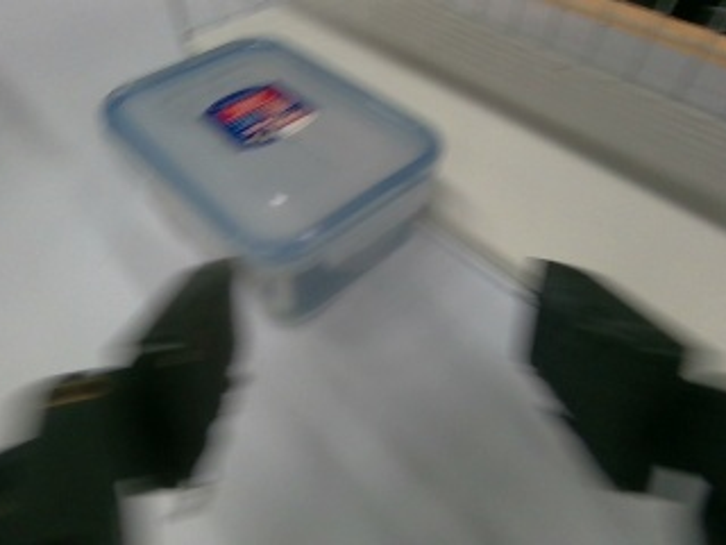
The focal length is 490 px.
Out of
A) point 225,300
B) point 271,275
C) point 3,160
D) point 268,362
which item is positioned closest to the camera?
point 225,300

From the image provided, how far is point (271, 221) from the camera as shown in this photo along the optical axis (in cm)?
15.6

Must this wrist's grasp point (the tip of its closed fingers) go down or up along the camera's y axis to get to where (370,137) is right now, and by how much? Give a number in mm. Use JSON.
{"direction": "up", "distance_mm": 56}

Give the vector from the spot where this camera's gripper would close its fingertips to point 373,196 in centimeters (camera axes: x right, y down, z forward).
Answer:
(0.1, -3.2, 5.2)

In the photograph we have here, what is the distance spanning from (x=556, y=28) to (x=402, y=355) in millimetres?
256

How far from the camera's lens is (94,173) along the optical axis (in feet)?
0.791

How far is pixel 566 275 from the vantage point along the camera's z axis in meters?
0.088

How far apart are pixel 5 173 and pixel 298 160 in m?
0.172

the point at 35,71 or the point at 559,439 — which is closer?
the point at 559,439

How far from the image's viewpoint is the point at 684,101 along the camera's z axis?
0.885 feet

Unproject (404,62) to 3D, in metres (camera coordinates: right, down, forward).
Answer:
(0.024, -0.122, 0.288)

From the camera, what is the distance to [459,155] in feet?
0.773

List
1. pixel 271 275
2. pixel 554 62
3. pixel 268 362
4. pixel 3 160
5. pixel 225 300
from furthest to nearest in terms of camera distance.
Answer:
pixel 554 62 > pixel 3 160 > pixel 268 362 > pixel 271 275 > pixel 225 300

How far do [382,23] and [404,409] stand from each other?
256mm

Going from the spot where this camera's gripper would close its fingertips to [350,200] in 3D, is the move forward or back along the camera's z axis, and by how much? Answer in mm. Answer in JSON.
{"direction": "forward", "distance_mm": 50}

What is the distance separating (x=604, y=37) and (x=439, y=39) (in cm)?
10.4

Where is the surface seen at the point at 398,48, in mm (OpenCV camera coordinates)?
(21, -135, 298)

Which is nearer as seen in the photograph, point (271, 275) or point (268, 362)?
point (271, 275)

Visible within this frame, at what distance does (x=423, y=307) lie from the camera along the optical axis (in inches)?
7.78

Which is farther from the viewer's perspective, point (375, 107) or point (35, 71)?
point (35, 71)

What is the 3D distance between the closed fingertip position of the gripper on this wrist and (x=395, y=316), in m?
0.083

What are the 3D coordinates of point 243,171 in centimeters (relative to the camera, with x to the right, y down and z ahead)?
(-4.2, -3.5, 16.9)

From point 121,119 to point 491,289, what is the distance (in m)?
0.163

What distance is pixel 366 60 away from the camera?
0.946 ft

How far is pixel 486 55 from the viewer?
0.296 m

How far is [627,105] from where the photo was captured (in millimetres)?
265

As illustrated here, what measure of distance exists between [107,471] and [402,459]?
119 mm
